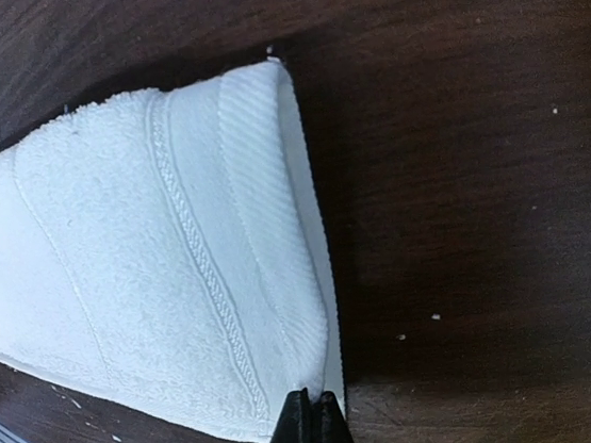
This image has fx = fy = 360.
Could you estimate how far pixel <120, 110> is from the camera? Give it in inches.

I'd say 3.7 inches.

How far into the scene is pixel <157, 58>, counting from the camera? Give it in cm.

The camera is 9.9 centimetres from pixel <157, 58>.

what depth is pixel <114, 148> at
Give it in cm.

That's 9.8 centimetres.

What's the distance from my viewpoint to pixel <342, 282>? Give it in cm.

It's 9.8 centimetres away.

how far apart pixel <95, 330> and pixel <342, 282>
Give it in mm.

Somewhere around 107 millimetres.

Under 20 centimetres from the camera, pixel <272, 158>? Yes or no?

yes

